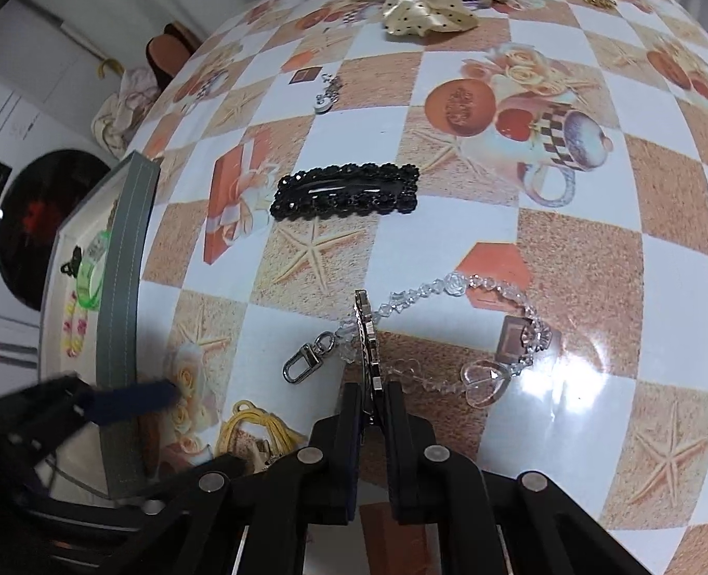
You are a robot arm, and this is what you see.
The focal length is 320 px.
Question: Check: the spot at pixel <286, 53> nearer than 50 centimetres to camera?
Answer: Yes.

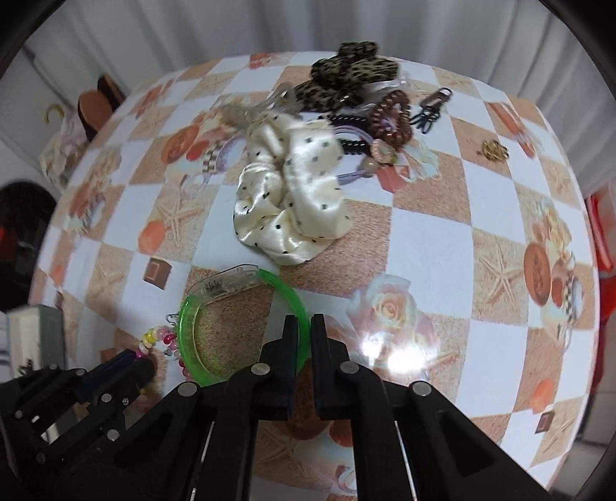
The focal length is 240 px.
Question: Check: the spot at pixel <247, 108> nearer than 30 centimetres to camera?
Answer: Yes.

